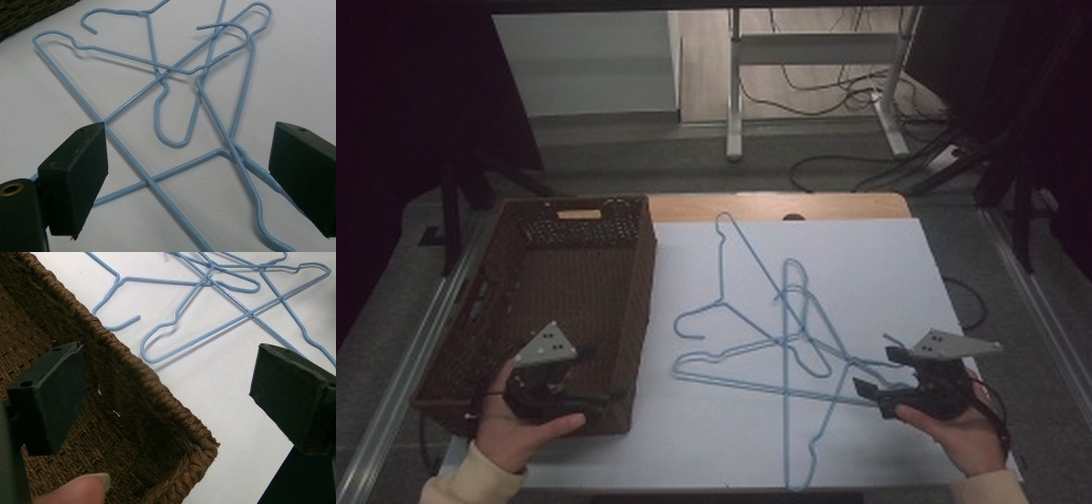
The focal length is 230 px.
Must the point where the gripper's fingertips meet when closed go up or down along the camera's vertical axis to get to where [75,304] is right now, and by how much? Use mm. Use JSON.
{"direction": "up", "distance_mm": 39}

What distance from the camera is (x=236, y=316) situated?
33.0 cm

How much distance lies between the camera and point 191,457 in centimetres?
10.3

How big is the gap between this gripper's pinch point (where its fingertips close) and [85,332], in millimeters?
65

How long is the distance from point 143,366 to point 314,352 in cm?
29.4

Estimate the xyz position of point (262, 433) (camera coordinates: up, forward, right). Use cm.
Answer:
(-5.9, 24.6, 9.9)

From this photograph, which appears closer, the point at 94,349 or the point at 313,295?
the point at 94,349

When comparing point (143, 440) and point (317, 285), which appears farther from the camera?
point (317, 285)

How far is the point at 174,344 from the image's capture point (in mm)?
285

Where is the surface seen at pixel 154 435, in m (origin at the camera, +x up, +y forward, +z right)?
(-0.039, 0.154, -0.009)

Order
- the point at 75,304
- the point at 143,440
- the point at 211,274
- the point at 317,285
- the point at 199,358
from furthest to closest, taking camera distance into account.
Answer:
the point at 317,285 > the point at 211,274 > the point at 199,358 > the point at 143,440 > the point at 75,304

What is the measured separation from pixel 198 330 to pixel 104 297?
133 mm

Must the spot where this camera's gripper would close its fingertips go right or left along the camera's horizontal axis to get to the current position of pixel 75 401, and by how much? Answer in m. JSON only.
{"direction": "left", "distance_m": 0.039}

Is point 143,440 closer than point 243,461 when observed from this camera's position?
Yes

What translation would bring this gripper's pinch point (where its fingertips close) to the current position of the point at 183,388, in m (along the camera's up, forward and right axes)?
(-0.017, 0.148, 0.017)

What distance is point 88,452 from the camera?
7.94 inches

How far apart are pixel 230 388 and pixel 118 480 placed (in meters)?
0.156

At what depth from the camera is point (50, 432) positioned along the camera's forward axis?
76mm

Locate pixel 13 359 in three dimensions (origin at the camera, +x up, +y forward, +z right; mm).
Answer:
(20, 234, -165)

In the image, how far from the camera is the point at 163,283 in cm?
33.9

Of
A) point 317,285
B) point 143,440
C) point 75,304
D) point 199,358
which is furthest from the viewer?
point 317,285

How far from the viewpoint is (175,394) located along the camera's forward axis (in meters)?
0.251

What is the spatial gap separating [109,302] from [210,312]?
0.459 ft

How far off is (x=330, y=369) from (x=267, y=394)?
270mm

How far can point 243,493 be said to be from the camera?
8.34 inches

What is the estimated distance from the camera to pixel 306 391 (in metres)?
0.078

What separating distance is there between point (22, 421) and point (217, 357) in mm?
245
